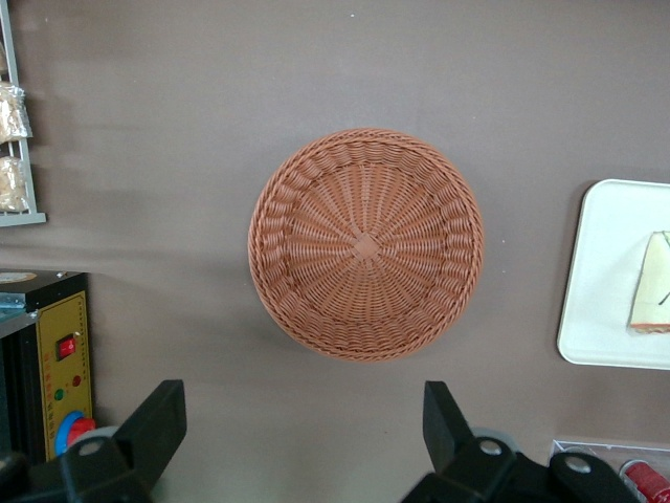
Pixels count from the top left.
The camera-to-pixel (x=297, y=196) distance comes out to 52.5 cm.
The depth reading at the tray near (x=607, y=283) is 57.4 cm.
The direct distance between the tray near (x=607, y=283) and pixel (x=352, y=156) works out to 40.6 cm.
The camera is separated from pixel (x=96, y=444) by 10.7 cm.
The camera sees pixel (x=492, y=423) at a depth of 61.2 cm.
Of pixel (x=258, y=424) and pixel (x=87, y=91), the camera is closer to pixel (x=87, y=91).
